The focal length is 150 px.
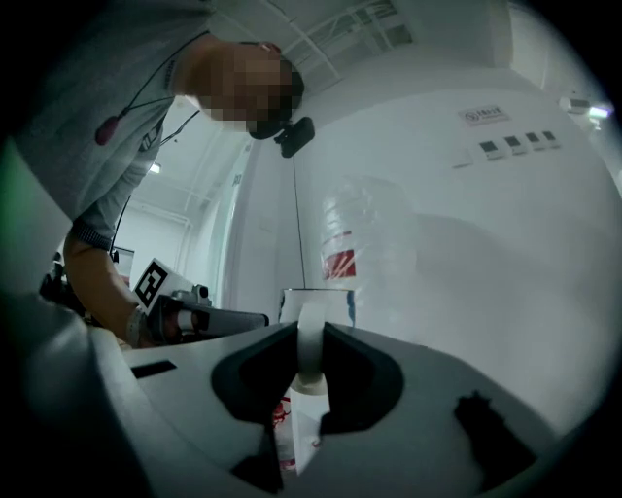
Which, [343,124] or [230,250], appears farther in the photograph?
[343,124]

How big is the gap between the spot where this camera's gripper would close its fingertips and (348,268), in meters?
0.207

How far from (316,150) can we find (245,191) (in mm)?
558

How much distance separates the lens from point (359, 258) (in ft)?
0.948

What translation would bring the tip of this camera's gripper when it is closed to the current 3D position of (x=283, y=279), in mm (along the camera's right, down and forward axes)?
(-144, 118, 665)

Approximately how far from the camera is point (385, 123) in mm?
612

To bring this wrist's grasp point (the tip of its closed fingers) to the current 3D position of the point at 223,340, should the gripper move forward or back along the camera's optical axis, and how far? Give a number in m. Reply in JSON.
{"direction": "back", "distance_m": 0.036}

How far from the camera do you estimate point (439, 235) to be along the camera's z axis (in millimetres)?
384

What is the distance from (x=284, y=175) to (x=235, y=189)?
39.4 cm

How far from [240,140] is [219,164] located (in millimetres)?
732

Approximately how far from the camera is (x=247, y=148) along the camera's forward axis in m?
0.969

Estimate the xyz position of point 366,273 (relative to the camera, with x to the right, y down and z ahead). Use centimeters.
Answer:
(10.9, 5.0, 27.3)

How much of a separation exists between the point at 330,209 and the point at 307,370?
36.4 centimetres

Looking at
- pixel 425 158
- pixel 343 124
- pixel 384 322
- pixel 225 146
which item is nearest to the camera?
pixel 384 322

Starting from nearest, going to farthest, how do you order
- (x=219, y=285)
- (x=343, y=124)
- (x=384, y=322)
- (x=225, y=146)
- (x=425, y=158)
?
(x=384, y=322), (x=425, y=158), (x=219, y=285), (x=343, y=124), (x=225, y=146)

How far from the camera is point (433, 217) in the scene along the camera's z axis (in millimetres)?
406

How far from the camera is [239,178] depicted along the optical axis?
851 mm

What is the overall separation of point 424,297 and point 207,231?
10.363ft

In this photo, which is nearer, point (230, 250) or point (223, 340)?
point (223, 340)

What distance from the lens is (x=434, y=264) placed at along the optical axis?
0.377 metres

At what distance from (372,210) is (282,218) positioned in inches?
27.49

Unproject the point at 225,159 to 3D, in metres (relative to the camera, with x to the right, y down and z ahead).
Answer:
(-1.617, -1.690, 2.297)

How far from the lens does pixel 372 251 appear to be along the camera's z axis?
281 mm

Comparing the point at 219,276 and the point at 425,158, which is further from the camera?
the point at 219,276

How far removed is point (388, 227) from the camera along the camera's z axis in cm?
28.5

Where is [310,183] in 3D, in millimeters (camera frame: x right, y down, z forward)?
(-5, -392, 843)

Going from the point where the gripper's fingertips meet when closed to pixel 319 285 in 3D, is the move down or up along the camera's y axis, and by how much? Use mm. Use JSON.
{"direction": "down", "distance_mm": 109}
